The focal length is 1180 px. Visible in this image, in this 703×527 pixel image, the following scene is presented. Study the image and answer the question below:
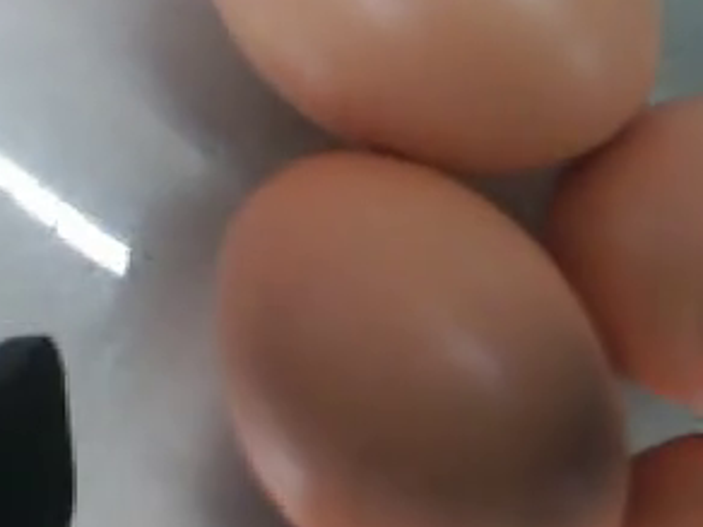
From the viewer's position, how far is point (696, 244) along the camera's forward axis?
0.14m

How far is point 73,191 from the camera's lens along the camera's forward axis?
149 mm

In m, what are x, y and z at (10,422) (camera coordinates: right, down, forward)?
(-0.029, 0.013, 0.105)

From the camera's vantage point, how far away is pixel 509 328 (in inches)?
5.10

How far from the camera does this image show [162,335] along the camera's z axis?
0.506 feet

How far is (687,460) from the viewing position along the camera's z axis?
15.5 centimetres

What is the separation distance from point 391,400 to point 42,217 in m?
0.05

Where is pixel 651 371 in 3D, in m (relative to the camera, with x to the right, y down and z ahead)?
(0.037, 0.013, 0.149)

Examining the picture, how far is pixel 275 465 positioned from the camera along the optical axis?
0.410ft

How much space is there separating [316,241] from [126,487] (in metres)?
0.05

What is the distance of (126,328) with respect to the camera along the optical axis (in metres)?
0.15

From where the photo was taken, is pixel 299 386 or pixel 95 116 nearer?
pixel 299 386

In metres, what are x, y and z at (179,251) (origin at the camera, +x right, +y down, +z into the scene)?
(-0.022, -0.002, 0.155)

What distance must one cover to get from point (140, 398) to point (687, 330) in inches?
2.67

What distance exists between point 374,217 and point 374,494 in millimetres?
28

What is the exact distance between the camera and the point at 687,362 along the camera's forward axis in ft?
0.48

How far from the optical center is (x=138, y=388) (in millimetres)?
153

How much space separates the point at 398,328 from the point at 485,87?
30 mm

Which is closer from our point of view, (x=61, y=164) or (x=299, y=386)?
(x=299, y=386)

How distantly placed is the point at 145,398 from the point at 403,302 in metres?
0.04
